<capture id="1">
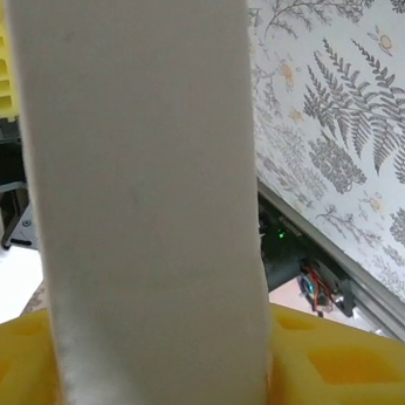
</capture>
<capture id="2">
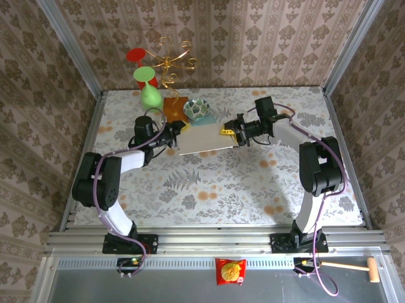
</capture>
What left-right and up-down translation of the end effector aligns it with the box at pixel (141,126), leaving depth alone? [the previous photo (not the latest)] For a straight-on approach to the box at pixel (141,126), shift the end effector 0.3 centimeters to the left and 5.1 centimeters up.
